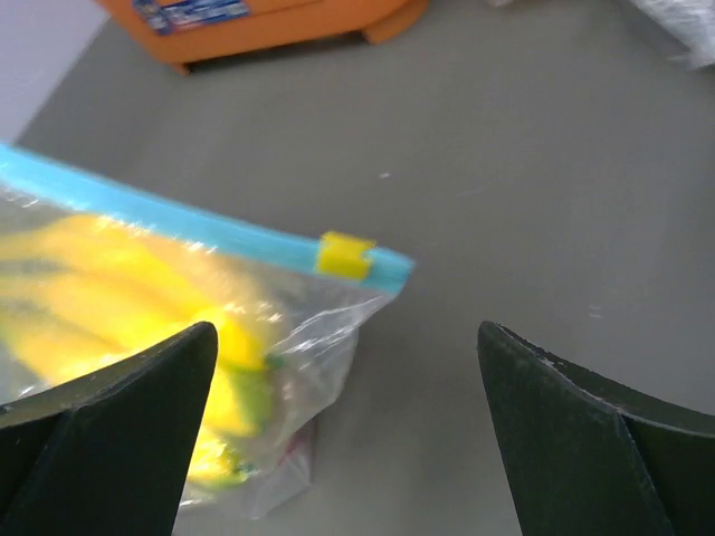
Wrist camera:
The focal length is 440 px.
In terms of depth, which comes first from the camera: pixel (x=528, y=307) or the yellow slider at (x=344, y=255)? Answer in a sentence.
Comparing pixel (x=528, y=307) and the yellow slider at (x=344, y=255), the smaller distance from the camera belongs to the yellow slider at (x=344, y=255).

Give me the range from the camera to pixel (x=656, y=213). Give it in cm. Tell me briefly.
Looking through the camera, pixel (x=656, y=213) is about 26.3 centimeters away.

How far away from the viewer does pixel (x=426, y=187) sit in cm? Tell me briefly.
Along the camera's viewing axis, pixel (x=426, y=187) is 33.2 centimeters out.

Tell me the distance from the viewpoint to pixel (x=474, y=474). Give it in cm. Tell me briefly.
The range from the camera to pixel (x=474, y=474) is 24.4 centimeters.

Which is farther away in this picture, pixel (x=621, y=150) or pixel (x=388, y=82)? Answer in a sentence.
Seen from the camera, of pixel (x=621, y=150) and pixel (x=388, y=82) the further one is pixel (x=388, y=82).

Compute the depth of pixel (x=423, y=122) in camera coordinates. Give it in cm. Answer in a sentence.
The estimated depth of pixel (x=423, y=122) from the camera is 35.9 centimeters.

